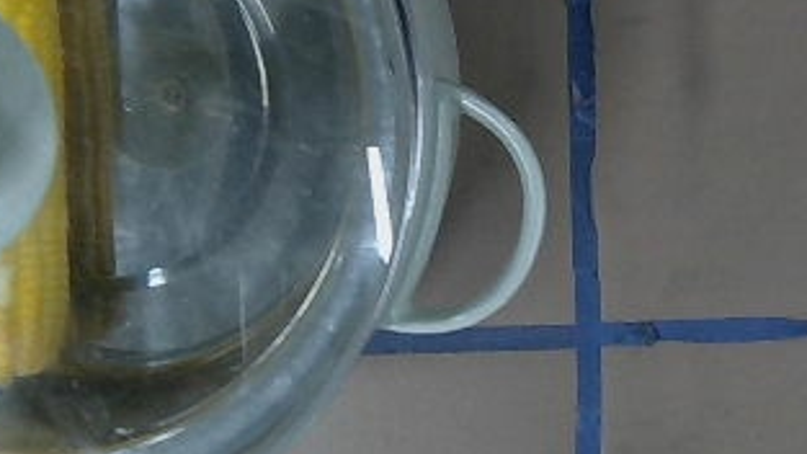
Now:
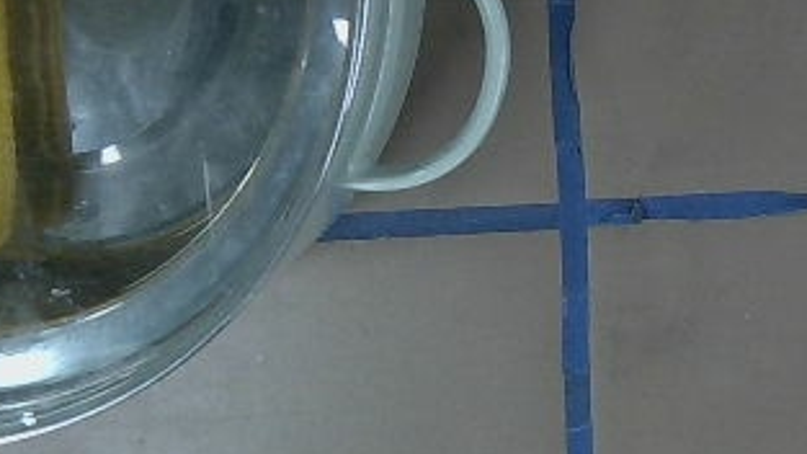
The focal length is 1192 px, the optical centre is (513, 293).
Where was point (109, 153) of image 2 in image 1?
[153, 277]
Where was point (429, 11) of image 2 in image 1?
[460, 152]
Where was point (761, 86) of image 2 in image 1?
[769, 220]
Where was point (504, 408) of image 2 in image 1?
out of view
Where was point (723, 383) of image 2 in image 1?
out of view
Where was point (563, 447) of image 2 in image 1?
out of view
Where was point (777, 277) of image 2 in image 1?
[781, 398]
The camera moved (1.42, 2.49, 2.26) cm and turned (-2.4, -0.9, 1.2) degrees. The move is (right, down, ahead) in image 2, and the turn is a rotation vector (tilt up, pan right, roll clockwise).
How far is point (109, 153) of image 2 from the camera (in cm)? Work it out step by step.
In image 1: (153, 277)
Lens distortion: small
With the camera's turn undone = (153, 277) rotated by (2.4, 0.9, -1.2) degrees = (172, 235)
Shift in y = 235 − 153 = 82 px
Pixels from centre = 235 − 293 = -58 px
Depth = (focal length × move down − pixels from centre × move ahead) / shift = (1192 × 2.49 − (-58) × 2.26) / 82 = (2968.08 − (-131.08)) / 82 = 3099.16 / 82 = 37.8 cm
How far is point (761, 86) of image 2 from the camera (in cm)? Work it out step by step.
In image 1: (769, 220)
Lens distortion: small
With the camera's turn undone = (769, 220) rotated by (2.4, 0.9, -1.2) degrees = (787, 164)
Shift in y = 164 − 86 = 78 px
Pixels from centre = 164 − 293 = -129 px
Depth = (focal length × move down − pixels from centre × move ahead) / shift = (1192 × 2.49 − (-129) × 2.26) / 78 = (2968.08 − (-291.54)) / 78 = 3259.62 / 78 = 41.8 cm
